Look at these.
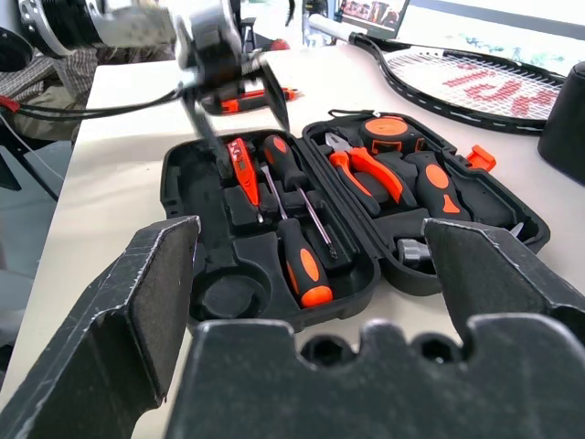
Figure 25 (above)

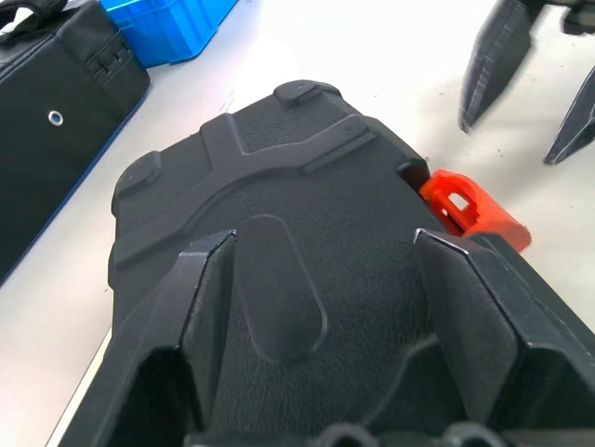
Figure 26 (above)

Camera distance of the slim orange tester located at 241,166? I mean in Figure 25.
0.346 meters
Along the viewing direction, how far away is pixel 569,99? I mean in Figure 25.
0.373 meters
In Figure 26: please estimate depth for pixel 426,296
0.103 meters
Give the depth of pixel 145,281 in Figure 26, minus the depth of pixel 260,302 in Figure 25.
-0.089 meters
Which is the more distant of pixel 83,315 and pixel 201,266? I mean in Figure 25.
Pixel 201,266
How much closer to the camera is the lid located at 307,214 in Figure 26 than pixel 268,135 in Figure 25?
0.257 meters
